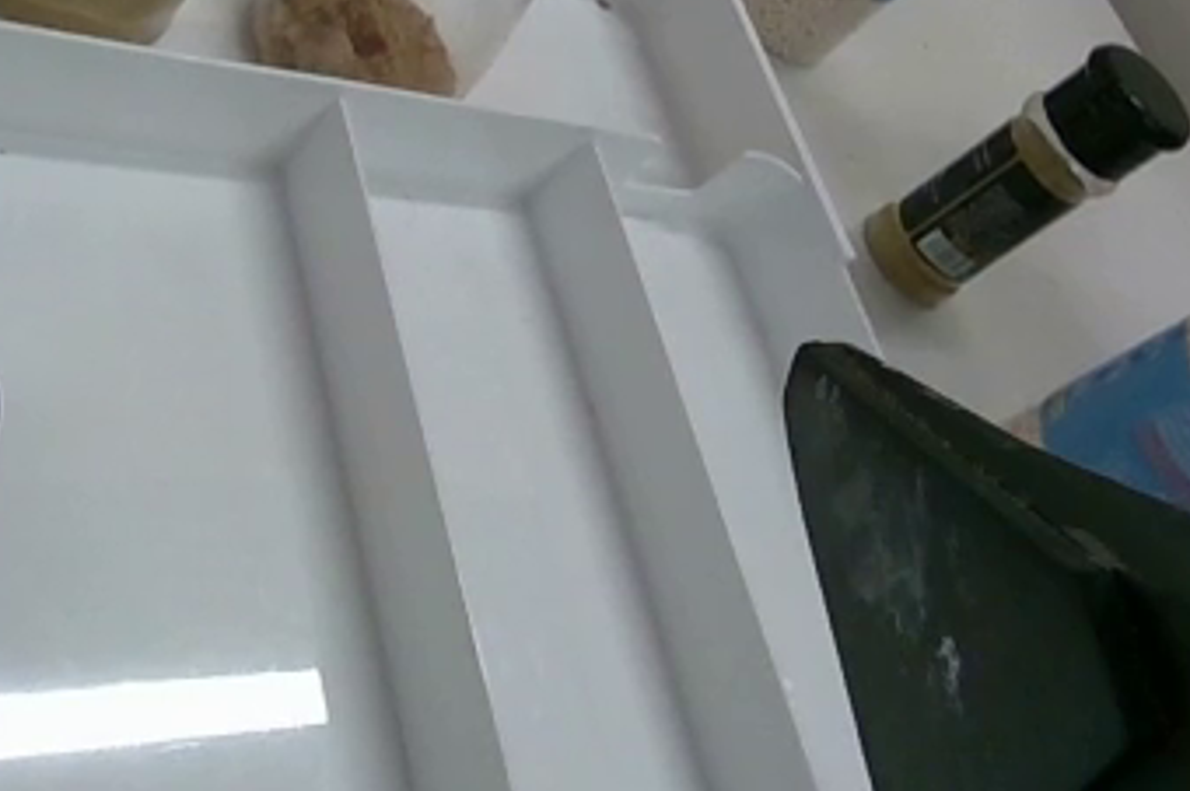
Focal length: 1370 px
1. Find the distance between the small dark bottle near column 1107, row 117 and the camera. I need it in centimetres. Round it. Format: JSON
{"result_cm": 42}
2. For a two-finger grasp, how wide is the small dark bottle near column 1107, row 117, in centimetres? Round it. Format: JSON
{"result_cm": 3}
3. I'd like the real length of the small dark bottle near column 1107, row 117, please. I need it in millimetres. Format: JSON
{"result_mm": 110}
